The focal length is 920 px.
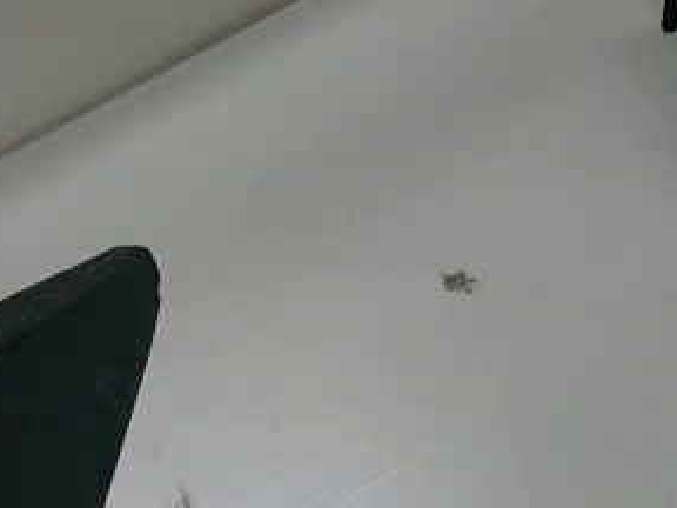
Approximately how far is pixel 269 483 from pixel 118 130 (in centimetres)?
27.5

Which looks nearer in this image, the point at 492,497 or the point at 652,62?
the point at 492,497

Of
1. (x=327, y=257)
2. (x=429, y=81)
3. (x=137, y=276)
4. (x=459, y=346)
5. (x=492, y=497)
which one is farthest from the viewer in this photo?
(x=429, y=81)

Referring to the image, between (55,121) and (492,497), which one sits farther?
(55,121)

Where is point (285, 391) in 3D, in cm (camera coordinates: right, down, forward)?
(-2.9, 7.8, 54.9)

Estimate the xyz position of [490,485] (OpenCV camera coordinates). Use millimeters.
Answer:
(82, 124, 499)

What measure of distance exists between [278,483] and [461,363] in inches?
4.74

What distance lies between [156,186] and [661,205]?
330 millimetres

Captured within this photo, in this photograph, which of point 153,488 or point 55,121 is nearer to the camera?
point 153,488

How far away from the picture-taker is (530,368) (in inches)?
20.53

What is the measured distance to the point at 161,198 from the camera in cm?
62.7

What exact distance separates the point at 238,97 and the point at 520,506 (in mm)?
335

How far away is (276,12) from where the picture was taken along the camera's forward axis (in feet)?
2.23

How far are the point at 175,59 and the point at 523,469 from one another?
0.38 meters

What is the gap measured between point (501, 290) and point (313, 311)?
0.11 m

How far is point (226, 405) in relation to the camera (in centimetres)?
55.4

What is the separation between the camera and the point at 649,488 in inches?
18.85

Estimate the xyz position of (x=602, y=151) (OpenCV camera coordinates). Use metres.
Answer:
(0.169, -0.065, 0.570)

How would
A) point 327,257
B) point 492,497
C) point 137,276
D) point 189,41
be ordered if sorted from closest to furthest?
point 137,276 → point 492,497 → point 327,257 → point 189,41

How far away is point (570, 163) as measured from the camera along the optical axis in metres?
0.57

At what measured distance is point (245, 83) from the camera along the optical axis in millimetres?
656

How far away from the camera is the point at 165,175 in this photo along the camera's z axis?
636mm

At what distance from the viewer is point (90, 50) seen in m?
0.63
